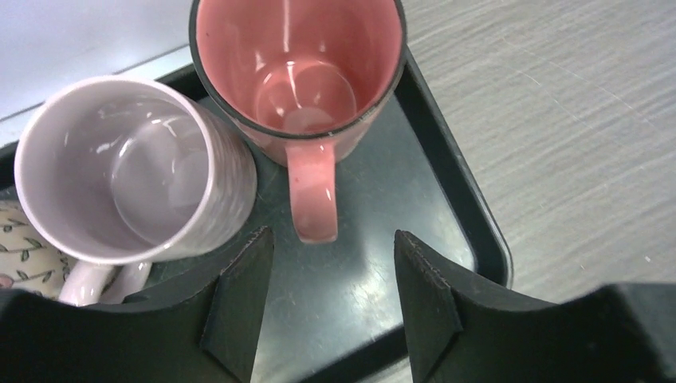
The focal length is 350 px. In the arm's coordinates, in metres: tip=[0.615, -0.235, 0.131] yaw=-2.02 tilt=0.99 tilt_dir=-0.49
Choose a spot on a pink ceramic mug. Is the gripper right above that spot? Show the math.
Pink ceramic mug: pixel (301, 109)
Spot straight below the gripper: (331, 235)
Error right in the image ≈ -0.017 m
Error up in the image ≈ 0.085 m
Image right, in the arm's axes = (cos(yaw), sin(yaw)) = (cos(-2.02), sin(-2.02)) = (-0.434, -0.901)
Image up, in the arm's axes = (-sin(yaw), cos(yaw)) = (0.901, -0.434)
Move = error right × image right + error up × image up = -0.017 × (-0.434, -0.901) + 0.085 × (0.901, -0.434) = (0.084, -0.022) m
New position = tip + move = (0.615, -0.235) + (0.084, -0.022) = (0.699, -0.257) m
Length of the move = √(0.084² + (-0.022)²) = 0.087 m
Lined up (within 0.02 m)? 0.087 ≥ 0.02, so no
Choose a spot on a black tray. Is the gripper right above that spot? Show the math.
Black tray: pixel (406, 189)
Spot straight below the gripper: (331, 235)
Error right in the image ≈ 0.060 m
Error up in the image ≈ 0.034 m
Image right, in the arm's axes = (cos(yaw), sin(yaw)) = (cos(-2.02), sin(-2.02)) = (-0.434, -0.901)
Image up, in the arm's axes = (-sin(yaw), cos(yaw)) = (0.901, -0.434)
Move = error right × image right + error up × image up = 0.060 × (-0.434, -0.901) + 0.034 × (0.901, -0.434) = (0.005, -0.069) m
New position = tip + move = (0.615, -0.235) + (0.005, -0.069) = (0.620, -0.304) m
Length of the move = √(0.005² + (-0.069)²) = 0.069 m
Lined up (within 0.02 m)? 0.069 ≥ 0.02, so no
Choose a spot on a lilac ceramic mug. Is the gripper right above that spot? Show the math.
Lilac ceramic mug: pixel (135, 169)
Spot straight below the gripper: (331, 235)
Error right in the image ≈ -0.130 m
Error up in the image ≈ 0.044 m
Image right, in the arm's axes = (cos(yaw), sin(yaw)) = (cos(-2.02), sin(-2.02)) = (-0.434, -0.901)
Image up, in the arm's axes = (-sin(yaw), cos(yaw)) = (0.901, -0.434)
Move = error right × image right + error up × image up = -0.130 × (-0.434, -0.901) + 0.044 × (0.901, -0.434) = (0.096, 0.098) m
New position = tip + move = (0.615, -0.235) + (0.096, 0.098) = (0.711, -0.137) m
Length of the move = √(0.096² + 0.098²) = 0.137 m
Lined up (within 0.02 m)? 0.137 ≥ 0.02, so no
